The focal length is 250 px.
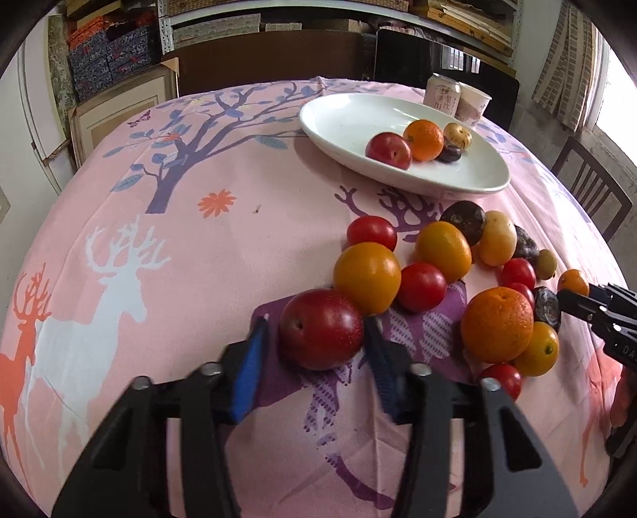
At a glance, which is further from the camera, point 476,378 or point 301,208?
point 301,208

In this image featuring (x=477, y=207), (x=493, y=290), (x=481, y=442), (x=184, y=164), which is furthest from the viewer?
(x=184, y=164)

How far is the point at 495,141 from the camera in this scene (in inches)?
12.93

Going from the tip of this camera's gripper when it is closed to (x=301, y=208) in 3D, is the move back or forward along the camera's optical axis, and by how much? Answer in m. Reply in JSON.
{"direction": "forward", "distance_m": 0.053}

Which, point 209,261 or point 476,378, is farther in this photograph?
point 209,261

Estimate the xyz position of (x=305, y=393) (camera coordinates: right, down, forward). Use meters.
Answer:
(-0.004, 0.065, 0.110)

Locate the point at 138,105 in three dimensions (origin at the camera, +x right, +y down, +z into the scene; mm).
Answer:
(-768, -684, 692)

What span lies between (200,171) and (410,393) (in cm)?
24.8

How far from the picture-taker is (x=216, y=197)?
7.51 inches

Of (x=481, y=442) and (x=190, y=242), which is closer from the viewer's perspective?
(x=481, y=442)

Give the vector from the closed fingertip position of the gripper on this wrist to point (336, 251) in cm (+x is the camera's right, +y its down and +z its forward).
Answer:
(1.5, -4.2, 3.1)

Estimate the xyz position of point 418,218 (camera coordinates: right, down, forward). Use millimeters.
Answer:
(84, -36, 185)

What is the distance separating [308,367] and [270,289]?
0.185 ft

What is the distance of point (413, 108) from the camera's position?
12.00 inches

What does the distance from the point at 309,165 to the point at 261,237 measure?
0.10 meters

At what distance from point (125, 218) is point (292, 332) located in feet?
0.64

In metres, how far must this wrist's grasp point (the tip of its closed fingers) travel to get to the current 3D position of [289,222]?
0.08

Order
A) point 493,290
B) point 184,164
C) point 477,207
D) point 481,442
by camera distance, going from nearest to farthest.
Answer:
1. point 481,442
2. point 493,290
3. point 477,207
4. point 184,164

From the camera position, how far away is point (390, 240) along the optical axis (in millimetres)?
143

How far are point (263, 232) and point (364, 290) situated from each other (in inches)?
3.40

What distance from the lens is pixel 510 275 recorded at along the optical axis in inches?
5.47

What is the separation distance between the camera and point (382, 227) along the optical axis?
5.64 inches

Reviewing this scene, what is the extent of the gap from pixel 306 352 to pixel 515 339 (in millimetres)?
108

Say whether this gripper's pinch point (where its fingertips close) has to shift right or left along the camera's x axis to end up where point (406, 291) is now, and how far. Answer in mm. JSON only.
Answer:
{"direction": "right", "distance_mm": 50}

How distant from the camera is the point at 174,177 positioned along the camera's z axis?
0.690 ft

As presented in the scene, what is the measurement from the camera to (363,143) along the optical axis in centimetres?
24.9

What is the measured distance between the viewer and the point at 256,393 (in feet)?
0.36
